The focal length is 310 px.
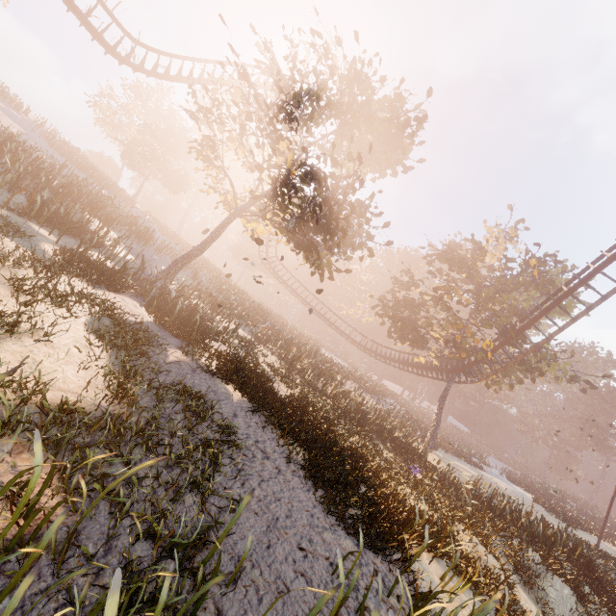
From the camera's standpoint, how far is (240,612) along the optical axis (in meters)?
3.23

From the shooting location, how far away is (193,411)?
6.12 m

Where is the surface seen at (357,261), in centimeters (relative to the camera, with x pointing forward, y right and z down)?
(6391, 1028, -969)

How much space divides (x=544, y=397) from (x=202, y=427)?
87292mm

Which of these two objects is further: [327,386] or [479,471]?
[479,471]

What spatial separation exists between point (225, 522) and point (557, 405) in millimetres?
91077

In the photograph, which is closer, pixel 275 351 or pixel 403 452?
pixel 403 452

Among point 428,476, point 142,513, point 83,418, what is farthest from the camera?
point 428,476

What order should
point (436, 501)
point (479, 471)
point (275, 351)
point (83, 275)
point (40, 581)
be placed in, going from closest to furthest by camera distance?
point (40, 581), point (83, 275), point (436, 501), point (275, 351), point (479, 471)

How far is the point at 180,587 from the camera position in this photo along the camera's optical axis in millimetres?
3033

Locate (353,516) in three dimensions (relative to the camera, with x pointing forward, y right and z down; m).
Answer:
(6.55, 0.97, 4.43)

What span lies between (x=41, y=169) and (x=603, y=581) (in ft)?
111

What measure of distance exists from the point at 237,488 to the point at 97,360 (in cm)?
372

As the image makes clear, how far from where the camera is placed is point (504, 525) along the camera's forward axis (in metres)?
12.9

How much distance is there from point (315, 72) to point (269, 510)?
50.5 ft

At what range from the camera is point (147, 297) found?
11703 mm

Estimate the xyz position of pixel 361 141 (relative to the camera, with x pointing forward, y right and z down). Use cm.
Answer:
(1570, 272, -851)

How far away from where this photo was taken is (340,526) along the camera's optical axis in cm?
607

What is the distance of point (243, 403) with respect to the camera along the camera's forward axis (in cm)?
904

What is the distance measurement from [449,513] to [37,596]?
517 inches

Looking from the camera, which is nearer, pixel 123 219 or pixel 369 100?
pixel 369 100

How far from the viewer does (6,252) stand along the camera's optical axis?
758cm

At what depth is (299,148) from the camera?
52.4 feet
